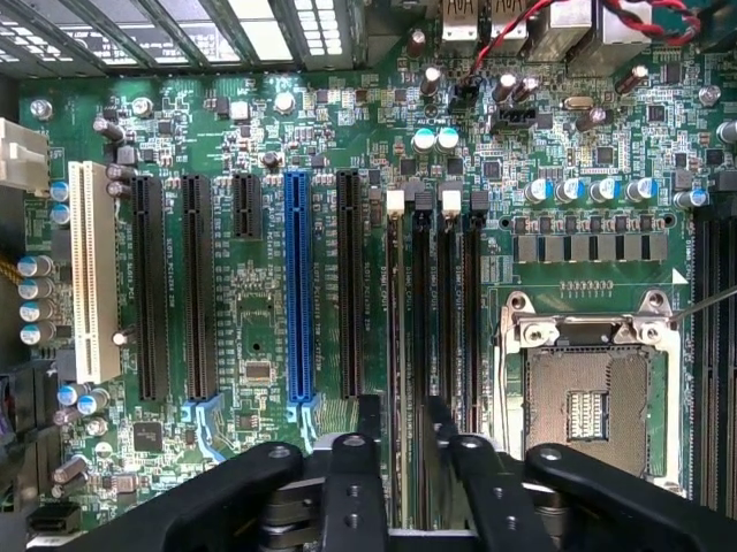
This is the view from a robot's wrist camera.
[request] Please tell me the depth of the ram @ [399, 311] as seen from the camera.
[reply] 0.184 m
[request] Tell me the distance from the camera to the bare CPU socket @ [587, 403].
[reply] 0.184 m
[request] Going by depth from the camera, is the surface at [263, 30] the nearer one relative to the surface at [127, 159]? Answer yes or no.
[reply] yes
